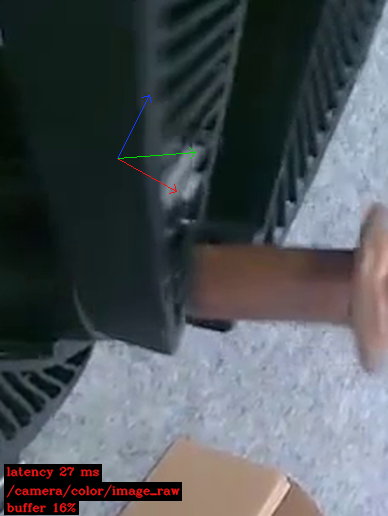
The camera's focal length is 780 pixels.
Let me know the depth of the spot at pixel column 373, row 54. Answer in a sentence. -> The distance between the lens and the spot at pixel column 373, row 54 is 45.3 cm.
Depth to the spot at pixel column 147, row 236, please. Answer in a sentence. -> From the look of it, the spot at pixel column 147, row 236 is 9.5 cm from the camera.
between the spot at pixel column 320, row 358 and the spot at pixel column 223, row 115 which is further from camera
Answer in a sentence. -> Between the spot at pixel column 320, row 358 and the spot at pixel column 223, row 115, the one lying at greater depth is the spot at pixel column 320, row 358.
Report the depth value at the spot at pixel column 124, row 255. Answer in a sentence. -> The z-distance from the camera to the spot at pixel column 124, row 255 is 9.9 cm.
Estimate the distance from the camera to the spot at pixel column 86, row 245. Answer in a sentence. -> The depth of the spot at pixel column 86, row 245 is 9.9 cm.
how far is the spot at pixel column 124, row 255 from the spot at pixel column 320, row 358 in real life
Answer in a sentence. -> The vector from the spot at pixel column 320, row 358 to the spot at pixel column 124, row 255 has a length of 36.1 cm.
